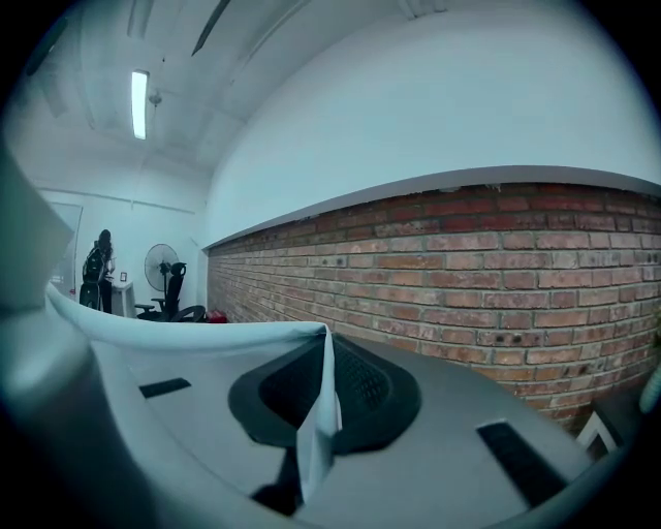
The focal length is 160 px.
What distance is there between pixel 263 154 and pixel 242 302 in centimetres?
129.8

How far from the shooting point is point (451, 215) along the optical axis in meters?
0.413

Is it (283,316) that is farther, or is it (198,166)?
(198,166)

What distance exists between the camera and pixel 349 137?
51.2 cm

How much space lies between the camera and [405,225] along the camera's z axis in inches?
20.12

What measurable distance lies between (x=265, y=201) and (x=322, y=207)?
0.442m

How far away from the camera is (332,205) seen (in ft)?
2.027

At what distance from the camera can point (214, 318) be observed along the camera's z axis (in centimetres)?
156.2

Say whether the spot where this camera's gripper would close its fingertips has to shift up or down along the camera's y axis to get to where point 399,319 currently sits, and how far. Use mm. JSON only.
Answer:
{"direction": "down", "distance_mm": 160}

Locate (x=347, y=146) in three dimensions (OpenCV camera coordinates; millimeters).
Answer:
(66, -436, 517)

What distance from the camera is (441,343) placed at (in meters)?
0.403

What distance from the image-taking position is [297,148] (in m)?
0.714

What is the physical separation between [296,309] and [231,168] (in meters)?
1.890

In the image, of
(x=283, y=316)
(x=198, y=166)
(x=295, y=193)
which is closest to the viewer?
(x=295, y=193)

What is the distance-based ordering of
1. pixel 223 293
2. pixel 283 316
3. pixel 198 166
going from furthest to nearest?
pixel 198 166 → pixel 223 293 → pixel 283 316

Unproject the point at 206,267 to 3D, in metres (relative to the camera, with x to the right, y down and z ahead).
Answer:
(-2.482, 0.148, 2.617)

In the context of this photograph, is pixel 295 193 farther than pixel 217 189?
No

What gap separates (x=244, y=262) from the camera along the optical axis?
1.349 meters

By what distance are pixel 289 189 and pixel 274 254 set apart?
47.0 centimetres

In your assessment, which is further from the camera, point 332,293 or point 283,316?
point 283,316

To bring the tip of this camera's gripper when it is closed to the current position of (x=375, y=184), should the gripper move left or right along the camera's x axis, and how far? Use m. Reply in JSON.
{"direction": "right", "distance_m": 0.148}

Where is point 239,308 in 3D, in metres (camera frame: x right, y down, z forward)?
(-0.915, 0.489, 1.389)

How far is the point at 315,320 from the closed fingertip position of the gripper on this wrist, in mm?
691

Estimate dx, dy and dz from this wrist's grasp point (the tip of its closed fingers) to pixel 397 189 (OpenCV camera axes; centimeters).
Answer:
(22.2, -27.9, 34.7)

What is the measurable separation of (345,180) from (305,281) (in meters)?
0.530

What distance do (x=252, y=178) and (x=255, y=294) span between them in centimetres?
92.8

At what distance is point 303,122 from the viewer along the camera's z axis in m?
0.715
